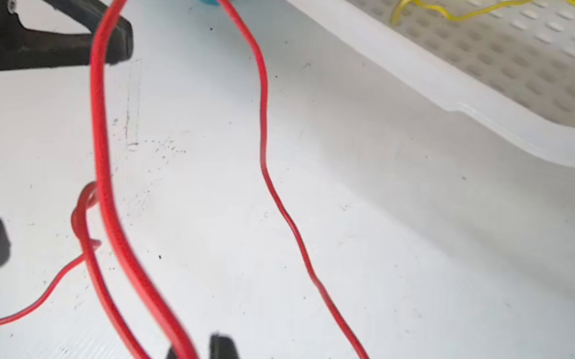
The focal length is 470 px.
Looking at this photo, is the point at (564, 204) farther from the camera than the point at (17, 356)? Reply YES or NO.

NO

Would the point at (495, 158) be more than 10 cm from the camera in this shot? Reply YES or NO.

YES

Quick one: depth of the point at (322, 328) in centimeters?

30.4 cm

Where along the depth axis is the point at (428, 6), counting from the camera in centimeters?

33.8 cm

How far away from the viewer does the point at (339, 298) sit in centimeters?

30.6 cm

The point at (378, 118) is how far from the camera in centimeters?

33.2 cm

